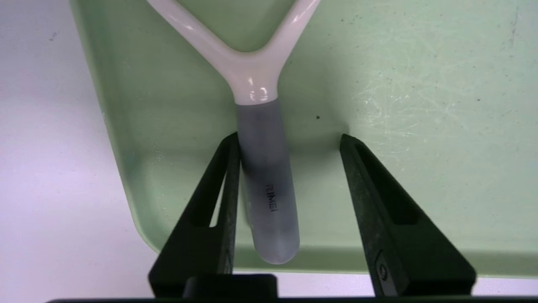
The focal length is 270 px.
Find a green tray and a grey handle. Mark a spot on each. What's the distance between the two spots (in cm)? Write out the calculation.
Green tray: at (410, 75), depth ≈ 10.3 cm
Grey handle: at (260, 126), depth ≈ 10.5 cm
Difference across the image ≈ 6.1 cm
Depth difference = 10.5 − 10.3 = 0.2 cm
Distance = √(difference across the image² + depth difference²) = √(6.1² + 0.2²) = 6.1 cm
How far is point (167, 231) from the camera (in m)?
0.146
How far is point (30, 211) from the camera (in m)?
0.149
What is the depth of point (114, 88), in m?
0.112
